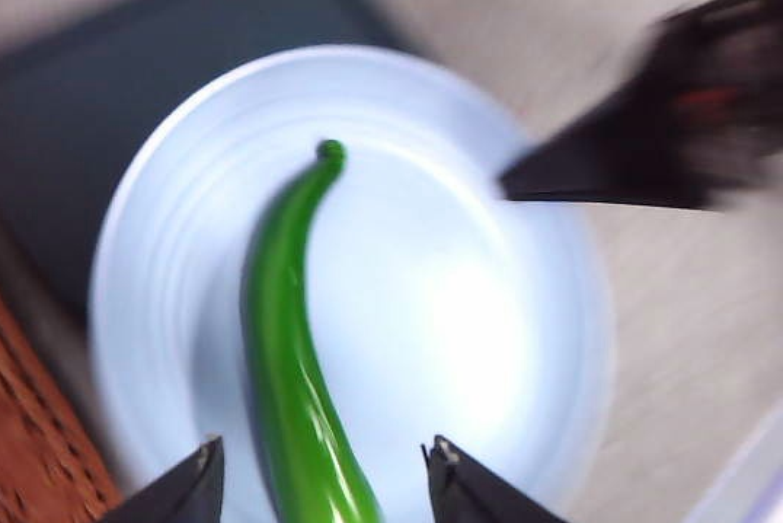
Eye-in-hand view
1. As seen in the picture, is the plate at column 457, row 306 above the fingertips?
Yes.
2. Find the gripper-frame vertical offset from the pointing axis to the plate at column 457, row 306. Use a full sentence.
For the arm to point straight at the plate at column 457, row 306, its up/down shift in the tool frame is 38 mm down.
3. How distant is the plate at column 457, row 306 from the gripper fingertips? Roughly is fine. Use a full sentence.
Right now, the plate is 221 mm from the gripper tips.
